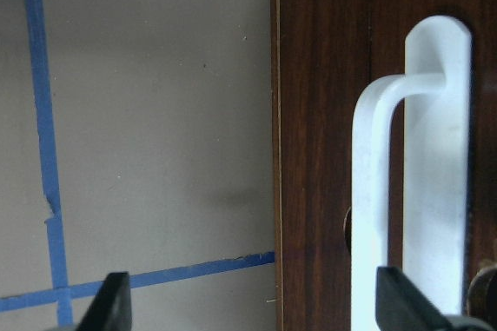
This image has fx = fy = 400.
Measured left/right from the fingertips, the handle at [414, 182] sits 65 mm right.
